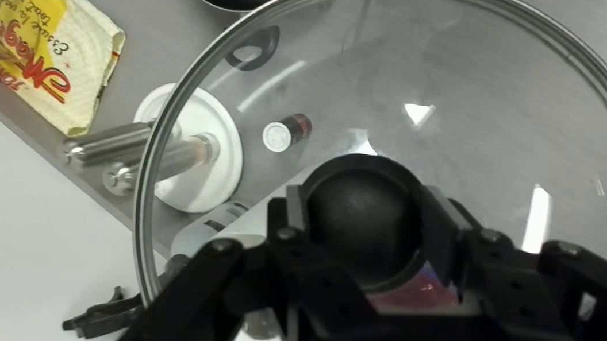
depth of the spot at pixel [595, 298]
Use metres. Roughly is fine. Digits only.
0.11
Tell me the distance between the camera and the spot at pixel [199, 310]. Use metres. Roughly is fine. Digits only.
0.09
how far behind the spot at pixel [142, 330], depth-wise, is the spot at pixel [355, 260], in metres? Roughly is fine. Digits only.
0.07
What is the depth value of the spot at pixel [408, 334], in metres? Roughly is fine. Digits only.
0.09
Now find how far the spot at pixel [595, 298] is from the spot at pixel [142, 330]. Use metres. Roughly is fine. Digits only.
0.11
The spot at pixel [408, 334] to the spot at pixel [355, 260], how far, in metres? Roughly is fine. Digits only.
0.07
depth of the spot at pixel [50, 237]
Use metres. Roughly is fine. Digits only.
0.69
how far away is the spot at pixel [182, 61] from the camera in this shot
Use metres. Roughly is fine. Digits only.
0.70
